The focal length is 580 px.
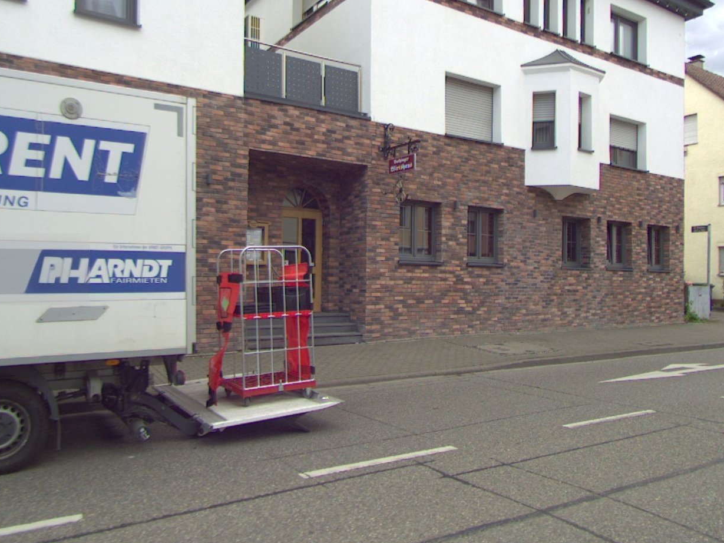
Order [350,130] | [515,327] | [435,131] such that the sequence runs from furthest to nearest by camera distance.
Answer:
1. [515,327]
2. [435,131]
3. [350,130]

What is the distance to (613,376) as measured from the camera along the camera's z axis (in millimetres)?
8741

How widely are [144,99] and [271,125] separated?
5729 millimetres

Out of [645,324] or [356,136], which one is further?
[645,324]

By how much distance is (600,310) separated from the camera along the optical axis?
1603 centimetres

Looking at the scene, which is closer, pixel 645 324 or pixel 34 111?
pixel 34 111

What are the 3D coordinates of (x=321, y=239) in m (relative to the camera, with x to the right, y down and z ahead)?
(-0.88, -0.66, 12.35)

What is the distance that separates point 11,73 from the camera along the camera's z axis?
418 centimetres

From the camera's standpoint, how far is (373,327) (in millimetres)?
11724

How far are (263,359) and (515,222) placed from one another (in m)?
7.69

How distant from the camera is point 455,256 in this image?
12969 mm

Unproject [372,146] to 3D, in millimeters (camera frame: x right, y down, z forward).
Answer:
(183, -2412, 11631)

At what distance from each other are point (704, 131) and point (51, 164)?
87.4 ft

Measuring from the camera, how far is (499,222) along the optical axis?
45.4ft

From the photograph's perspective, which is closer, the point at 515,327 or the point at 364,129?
the point at 364,129

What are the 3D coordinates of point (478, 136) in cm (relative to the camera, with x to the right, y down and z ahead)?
(262, -295, 1330)

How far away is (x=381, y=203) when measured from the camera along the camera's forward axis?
38.6ft

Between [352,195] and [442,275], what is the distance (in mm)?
2730

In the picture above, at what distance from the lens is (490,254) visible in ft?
45.6

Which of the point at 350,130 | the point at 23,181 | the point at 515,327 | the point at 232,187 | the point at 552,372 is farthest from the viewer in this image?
the point at 515,327

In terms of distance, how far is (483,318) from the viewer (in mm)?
13575

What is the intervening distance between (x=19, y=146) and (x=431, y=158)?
30.8ft

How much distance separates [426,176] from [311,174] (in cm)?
247
